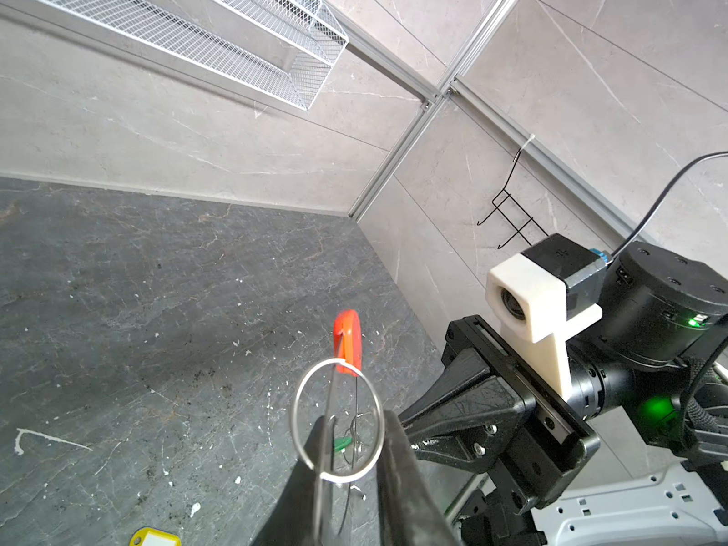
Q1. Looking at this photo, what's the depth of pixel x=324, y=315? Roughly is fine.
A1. 66 cm

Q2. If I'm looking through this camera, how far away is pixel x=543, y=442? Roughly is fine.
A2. 19 cm

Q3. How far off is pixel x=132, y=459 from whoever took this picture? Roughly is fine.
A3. 35 cm

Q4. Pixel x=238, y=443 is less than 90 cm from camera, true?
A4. Yes

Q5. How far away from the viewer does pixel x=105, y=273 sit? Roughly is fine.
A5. 45 cm

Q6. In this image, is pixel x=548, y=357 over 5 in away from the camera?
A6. Yes

